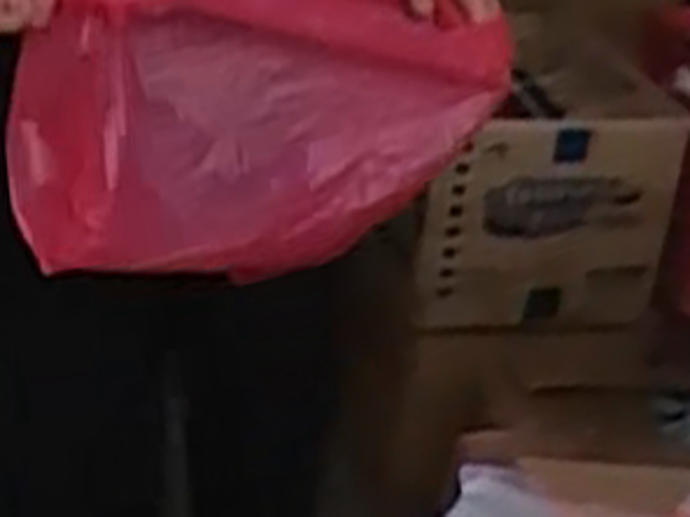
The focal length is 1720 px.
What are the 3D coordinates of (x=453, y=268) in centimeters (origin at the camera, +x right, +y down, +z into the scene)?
(12.0, 1.2, 193.2)

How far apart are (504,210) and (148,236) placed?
0.772 m

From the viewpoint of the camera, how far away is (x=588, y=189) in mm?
1929

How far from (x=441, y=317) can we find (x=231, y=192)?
74.2 centimetres

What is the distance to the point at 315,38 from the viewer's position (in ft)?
4.136

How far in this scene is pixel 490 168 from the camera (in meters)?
1.889

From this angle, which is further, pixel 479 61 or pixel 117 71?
pixel 479 61

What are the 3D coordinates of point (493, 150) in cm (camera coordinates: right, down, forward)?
(15.9, -11.7, 188.4)

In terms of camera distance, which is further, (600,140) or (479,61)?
(600,140)

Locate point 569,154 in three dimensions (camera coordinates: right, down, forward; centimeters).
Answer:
(24.4, -11.2, 190.0)

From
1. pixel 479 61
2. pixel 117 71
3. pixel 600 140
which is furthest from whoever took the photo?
pixel 600 140

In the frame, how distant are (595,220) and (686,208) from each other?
0.441ft

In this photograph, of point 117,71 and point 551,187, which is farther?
point 551,187

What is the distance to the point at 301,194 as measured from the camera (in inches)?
51.38

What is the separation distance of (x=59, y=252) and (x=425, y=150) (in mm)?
299

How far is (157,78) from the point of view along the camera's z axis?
46.85 inches

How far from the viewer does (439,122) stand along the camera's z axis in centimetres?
133.6

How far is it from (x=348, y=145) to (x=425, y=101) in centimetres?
7.3

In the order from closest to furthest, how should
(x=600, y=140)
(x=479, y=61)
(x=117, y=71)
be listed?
(x=117, y=71), (x=479, y=61), (x=600, y=140)

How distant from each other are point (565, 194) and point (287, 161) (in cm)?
69.5

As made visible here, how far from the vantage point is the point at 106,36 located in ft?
3.694

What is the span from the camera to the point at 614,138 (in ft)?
6.216

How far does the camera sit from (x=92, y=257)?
121.8 cm
